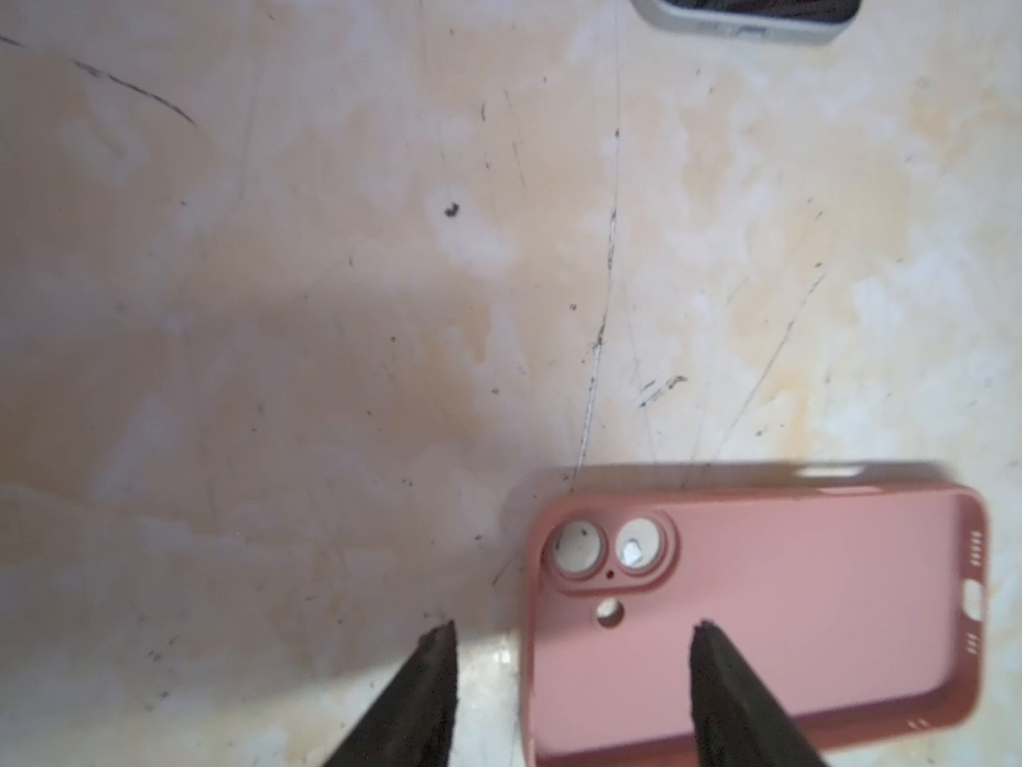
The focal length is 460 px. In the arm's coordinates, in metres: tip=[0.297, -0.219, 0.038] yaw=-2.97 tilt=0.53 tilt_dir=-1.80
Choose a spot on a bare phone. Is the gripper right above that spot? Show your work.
Bare phone: at (772, 14)
Spot straight below the gripper: (544, 595)
Error right in the picture ≈ 0.063 m
Error up in the picture ≈ 0.149 m
Picture right, in the arm's axes = (cos(yaw), sin(yaw)) = (cos(-2.97), sin(-2.97)) = (-0.985, -0.171)
Picture up, in the arm's axes = (-sin(yaw), cos(yaw)) = (0.171, -0.985)
Move = error right × picture right + error up × picture up = 0.063 × (-0.985, -0.171) + 0.149 × (0.171, -0.985) = (-0.037, -0.158) m
Target = tip + move = (0.297, -0.219) + (-0.037, -0.158) = (0.260, -0.377) m
Length of the move = √((-0.037)² + (-0.158)²) = 0.162 m
Lined up (within 0.02 m)? 0.162 ≥ 0.02, so no
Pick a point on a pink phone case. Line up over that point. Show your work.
Pink phone case: at (831, 577)
Spot straight below the gripper: (544, 595)
Error right in the picture ≈ 0.092 m
Error up in the picture ≈ -0.004 m
Picture right, in the arm's axes = (cos(yaw), sin(yaw)) = (cos(-2.97), sin(-2.97)) = (-0.985, -0.171)
Picture up, in the arm's axes = (-sin(yaw), cos(yaw)) = (0.171, -0.985)
Move = error right × picture right + error up × picture up = 0.092 × (-0.985, -0.171) + (-0.004) × (0.171, -0.985) = (-0.091, -0.012) m
Target = tip + move = (0.297, -0.219) + (-0.091, -0.012) = (0.206, -0.231) m
Length of the move = √((-0.091)² + (-0.012)²) = 0.092 m
Lined up before the move (within 0.02 m)? 0.092 ≥ 0.02, so no
